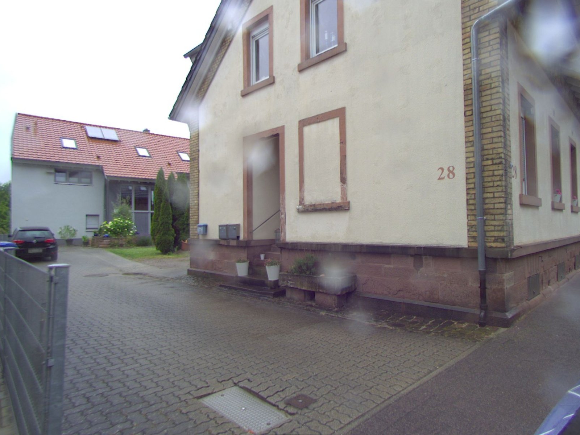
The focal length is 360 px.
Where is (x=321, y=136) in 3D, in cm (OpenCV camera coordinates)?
(69, -172, 789)

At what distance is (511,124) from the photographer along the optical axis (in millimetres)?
5626

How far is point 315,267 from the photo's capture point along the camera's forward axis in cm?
746

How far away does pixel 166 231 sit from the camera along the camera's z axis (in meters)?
18.5

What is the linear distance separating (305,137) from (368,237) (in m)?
2.72

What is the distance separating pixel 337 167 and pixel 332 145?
1.48ft

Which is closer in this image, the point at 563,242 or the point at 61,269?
the point at 563,242

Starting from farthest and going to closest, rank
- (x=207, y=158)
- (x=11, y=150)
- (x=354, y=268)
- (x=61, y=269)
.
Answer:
(x=11, y=150), (x=61, y=269), (x=207, y=158), (x=354, y=268)

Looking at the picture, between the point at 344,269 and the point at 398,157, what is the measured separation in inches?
90.6

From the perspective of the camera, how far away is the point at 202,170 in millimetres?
11403

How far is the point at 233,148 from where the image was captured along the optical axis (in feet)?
33.5

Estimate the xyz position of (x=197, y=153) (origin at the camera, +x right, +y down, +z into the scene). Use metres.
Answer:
(-2.95, -1.97, 11.49)

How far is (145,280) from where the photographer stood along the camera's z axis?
10.9 meters

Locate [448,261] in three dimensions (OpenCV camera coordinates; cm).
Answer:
(259, 69, 588)

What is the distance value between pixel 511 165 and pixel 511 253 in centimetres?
132

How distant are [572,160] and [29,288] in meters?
14.2

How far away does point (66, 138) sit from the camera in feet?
91.7

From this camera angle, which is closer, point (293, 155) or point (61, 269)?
point (293, 155)

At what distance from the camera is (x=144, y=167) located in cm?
2881

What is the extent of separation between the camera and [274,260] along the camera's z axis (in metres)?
8.57

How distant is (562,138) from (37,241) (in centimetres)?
1905

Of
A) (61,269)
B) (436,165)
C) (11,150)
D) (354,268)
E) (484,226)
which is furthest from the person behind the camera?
(11,150)

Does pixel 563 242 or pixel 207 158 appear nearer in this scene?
pixel 563 242
